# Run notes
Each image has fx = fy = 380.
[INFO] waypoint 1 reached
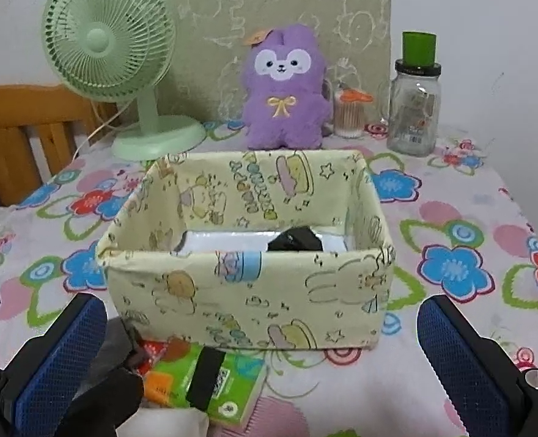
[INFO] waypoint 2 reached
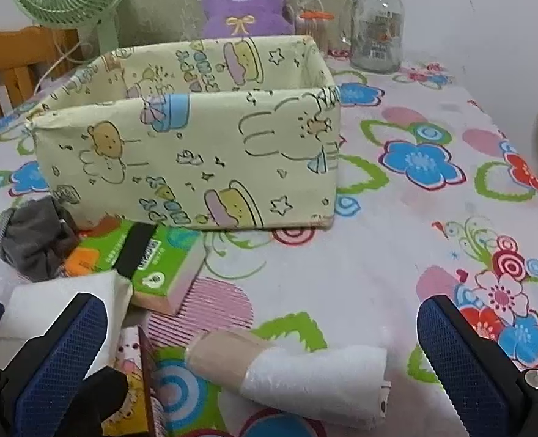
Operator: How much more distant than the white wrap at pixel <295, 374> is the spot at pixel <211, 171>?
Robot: 6.5 cm
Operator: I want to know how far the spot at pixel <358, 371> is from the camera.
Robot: 15.2 cm
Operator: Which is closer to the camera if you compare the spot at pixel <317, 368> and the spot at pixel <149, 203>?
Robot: the spot at pixel <317, 368>
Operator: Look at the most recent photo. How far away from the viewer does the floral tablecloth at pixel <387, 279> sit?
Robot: 21.9 cm
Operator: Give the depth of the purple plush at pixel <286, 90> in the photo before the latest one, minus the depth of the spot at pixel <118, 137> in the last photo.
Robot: 35.5 cm
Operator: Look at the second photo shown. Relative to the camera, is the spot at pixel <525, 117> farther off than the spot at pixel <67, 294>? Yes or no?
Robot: yes
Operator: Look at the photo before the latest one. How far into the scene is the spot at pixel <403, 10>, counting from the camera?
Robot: 55.6 cm
